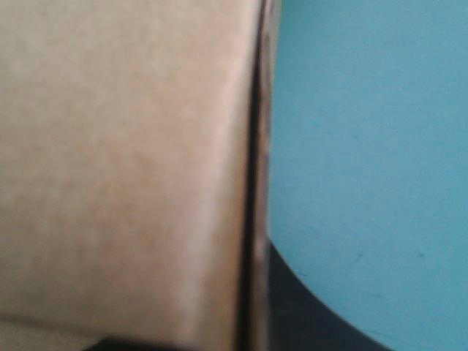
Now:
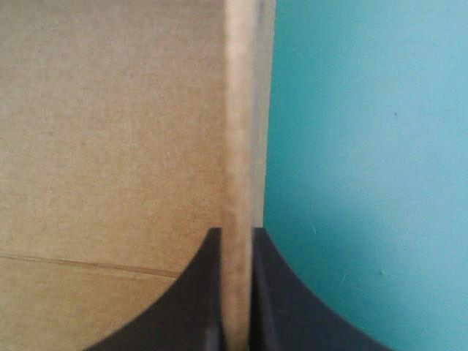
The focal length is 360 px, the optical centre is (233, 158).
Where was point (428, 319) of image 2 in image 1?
out of view
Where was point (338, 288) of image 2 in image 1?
[360, 278]
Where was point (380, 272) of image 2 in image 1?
[428, 262]
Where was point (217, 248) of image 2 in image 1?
on the gripper
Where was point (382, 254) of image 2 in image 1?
[433, 235]
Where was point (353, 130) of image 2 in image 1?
[409, 47]
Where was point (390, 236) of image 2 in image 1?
[448, 210]
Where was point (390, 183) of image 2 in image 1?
[455, 133]
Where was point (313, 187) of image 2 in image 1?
[337, 119]
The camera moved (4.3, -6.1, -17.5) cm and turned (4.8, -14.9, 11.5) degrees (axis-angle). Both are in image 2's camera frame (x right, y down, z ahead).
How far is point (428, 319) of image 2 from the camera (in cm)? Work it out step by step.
Match in image 1: out of view, so can't triangulate
Depth by eye ≈ 33.1 cm
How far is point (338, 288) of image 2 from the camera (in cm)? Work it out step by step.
Match in image 1: (360, 278)
Lens distortion: small
With the camera's turn undone = (360, 278) rotated by (-4.8, 14.9, -11.5) degrees = (516, 290)
Disparity in x = 516 - 338 = 178 px
Pixels from centre = 516 - 233 = 283 px
Depth = (focal length × move right - pixels from centre × move ahead) / disparity = (360 × 4.3 - 283 × (-17.5)) / 178 = (1548 - (-4952.5)) / 178 = 6500.5 / 178 = 36.5 cm
